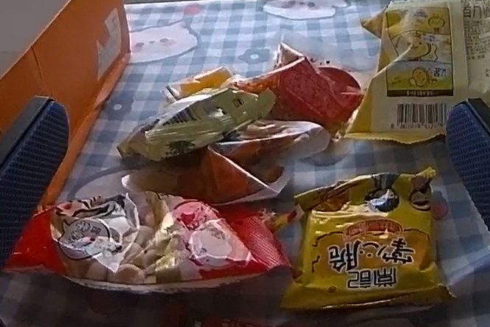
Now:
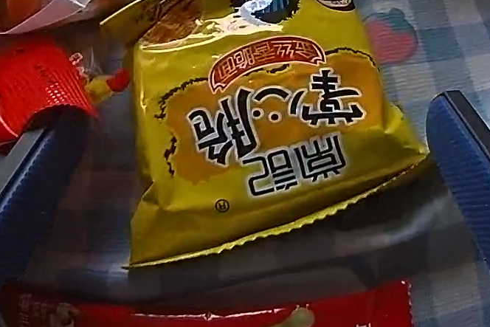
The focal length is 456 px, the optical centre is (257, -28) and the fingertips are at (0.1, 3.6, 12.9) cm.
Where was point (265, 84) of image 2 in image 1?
[369, 240]
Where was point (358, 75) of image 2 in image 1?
[417, 243]
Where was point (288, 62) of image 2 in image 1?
[384, 232]
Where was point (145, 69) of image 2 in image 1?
[313, 223]
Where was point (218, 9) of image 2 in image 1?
[357, 201]
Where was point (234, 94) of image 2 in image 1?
[353, 242]
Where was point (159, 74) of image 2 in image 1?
[319, 226]
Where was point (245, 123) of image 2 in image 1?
[354, 255]
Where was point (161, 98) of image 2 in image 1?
[317, 237]
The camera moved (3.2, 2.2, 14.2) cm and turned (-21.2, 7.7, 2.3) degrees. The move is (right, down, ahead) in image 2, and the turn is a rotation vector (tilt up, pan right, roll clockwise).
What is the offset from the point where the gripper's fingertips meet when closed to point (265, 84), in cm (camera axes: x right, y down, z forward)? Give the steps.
Match in image 1: (369, 240)
Lens distortion: too large to triangulate
Estimated depth ≈ 12.0 cm
Right of the camera = (x - centre x) · depth / focal length = (265 - 257) · 12.0 / 456 = 0.2 cm
Down from the camera = (y - centre y) · depth / focal length = (84 - (-28)) · 12.0 / 456 = 2.9 cm
From the fingertips = (right, down, depth) - fingertips = (0.2, 2.9, 12.0) - (0.1, 3.6, 12.9) = (0.1, -0.7, -0.9) cm
Would closing now pinch that exact spot? yes
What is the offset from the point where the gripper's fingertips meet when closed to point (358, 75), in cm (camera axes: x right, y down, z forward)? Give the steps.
Match in image 1: (417, 243)
Lens distortion: too large to triangulate
Estimated depth ≈ 12.0 cm
Right of the camera ≈ 2.8 cm
Down from the camera ≈ 2.8 cm
From the fingertips = (right, down, depth) - fingertips = (2.8, 2.8, 12.0) - (0.1, 3.6, 12.9) = (2.7, -0.8, -0.9) cm
Would closing now pinch that exact spot? maybe
